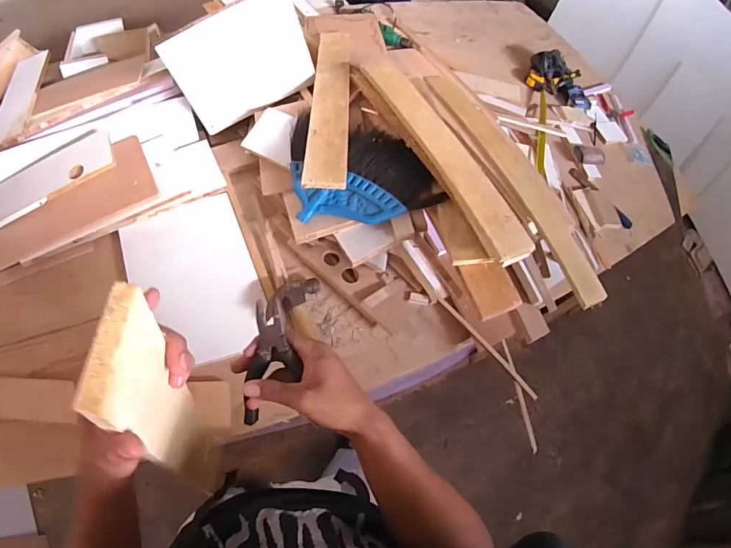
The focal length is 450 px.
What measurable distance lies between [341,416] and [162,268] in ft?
2.06

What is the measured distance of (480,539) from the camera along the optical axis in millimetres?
418

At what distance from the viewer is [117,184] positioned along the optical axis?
75.5 centimetres

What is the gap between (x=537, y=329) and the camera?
883 millimetres

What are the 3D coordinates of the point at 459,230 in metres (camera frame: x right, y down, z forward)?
(0.163, -0.072, 0.758)

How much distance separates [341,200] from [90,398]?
2.207 feet

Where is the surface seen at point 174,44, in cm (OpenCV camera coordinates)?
(-34.2, -43.8, 70.8)

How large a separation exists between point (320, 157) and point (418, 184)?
7.41 inches

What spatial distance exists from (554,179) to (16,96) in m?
1.41

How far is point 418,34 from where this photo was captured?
1345 mm

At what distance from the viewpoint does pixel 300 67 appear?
0.92 m

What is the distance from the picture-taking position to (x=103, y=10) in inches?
82.50

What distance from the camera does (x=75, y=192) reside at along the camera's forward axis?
2.391ft

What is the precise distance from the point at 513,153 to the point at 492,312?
54.9cm

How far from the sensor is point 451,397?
4.774 ft

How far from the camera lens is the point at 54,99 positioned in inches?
32.20

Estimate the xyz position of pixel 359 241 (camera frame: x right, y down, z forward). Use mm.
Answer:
(-11, -58, 811)

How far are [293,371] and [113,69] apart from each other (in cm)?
93.1
